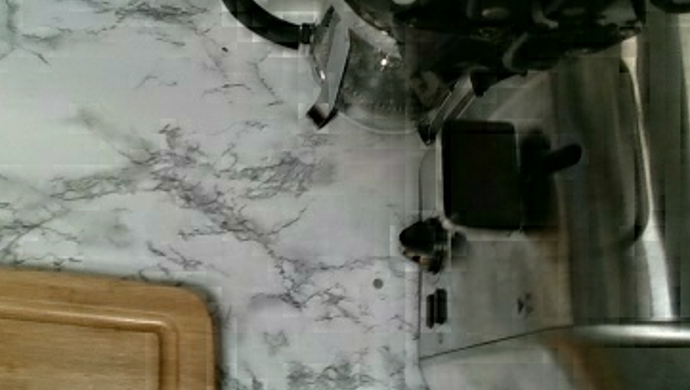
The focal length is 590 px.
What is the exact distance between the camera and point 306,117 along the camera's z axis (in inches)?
14.26

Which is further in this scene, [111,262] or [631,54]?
[111,262]

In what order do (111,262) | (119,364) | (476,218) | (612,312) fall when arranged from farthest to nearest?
(111,262) → (119,364) → (476,218) → (612,312)

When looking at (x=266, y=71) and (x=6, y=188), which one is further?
(x=266, y=71)

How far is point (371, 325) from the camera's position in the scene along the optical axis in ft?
1.081

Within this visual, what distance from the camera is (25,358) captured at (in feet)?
0.922

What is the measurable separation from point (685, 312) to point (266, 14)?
0.290 m

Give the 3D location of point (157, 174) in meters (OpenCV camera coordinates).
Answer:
(-0.106, -0.011, 0.338)

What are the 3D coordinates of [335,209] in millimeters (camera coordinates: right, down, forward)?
(-6, 8, 348)

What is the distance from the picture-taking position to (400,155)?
14.33 inches

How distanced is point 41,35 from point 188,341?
20.6 cm

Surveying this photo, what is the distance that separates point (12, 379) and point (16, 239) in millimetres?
75

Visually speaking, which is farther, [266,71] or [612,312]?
[266,71]

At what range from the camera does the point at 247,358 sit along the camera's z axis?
0.314 metres

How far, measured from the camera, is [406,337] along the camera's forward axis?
1.084 ft

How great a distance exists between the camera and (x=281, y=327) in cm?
32.2

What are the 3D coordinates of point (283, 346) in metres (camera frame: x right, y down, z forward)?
(-0.033, 0.081, 0.318)

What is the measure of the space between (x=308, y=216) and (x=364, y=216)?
0.033m

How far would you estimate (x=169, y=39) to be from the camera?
36.6 centimetres

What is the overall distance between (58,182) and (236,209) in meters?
0.096

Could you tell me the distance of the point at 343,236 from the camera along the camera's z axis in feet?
1.125

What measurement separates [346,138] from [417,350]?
0.434ft

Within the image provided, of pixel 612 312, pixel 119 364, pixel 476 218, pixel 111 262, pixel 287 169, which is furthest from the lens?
pixel 287 169
